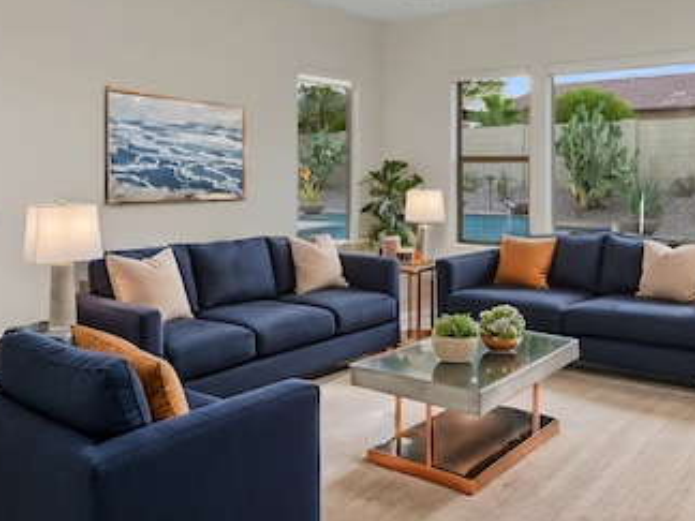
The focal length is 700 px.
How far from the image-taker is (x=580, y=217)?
6144 millimetres

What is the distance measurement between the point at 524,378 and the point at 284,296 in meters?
2.30

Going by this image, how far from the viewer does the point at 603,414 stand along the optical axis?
12.7 feet

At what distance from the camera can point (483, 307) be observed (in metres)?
4.95

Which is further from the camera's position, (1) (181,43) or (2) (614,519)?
(1) (181,43)

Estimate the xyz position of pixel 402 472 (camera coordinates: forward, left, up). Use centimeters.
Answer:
(322, -26, -95)

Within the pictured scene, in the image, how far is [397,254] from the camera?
611 cm

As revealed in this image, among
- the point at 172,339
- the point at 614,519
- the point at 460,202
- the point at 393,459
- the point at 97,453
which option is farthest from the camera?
the point at 460,202

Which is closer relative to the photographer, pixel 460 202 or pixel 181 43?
pixel 181 43

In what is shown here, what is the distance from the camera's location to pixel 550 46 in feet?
19.6

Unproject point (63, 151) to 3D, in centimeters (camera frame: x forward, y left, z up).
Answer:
(475, 185, 73)

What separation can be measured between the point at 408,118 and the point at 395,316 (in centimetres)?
264

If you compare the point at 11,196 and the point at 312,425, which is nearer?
the point at 312,425

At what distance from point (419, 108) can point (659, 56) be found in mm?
2394

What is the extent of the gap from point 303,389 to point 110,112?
11.5ft

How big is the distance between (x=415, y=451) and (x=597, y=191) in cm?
362

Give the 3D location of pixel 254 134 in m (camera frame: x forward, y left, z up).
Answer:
(5.95, 0.77, 1.08)

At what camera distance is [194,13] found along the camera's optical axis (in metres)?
5.42

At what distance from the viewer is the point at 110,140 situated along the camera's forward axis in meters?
4.98

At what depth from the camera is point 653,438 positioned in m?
3.51

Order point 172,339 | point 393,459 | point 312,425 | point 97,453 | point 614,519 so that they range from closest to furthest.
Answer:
1. point 97,453
2. point 312,425
3. point 614,519
4. point 393,459
5. point 172,339

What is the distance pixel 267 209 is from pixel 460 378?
3.36 m

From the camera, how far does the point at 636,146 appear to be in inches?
227
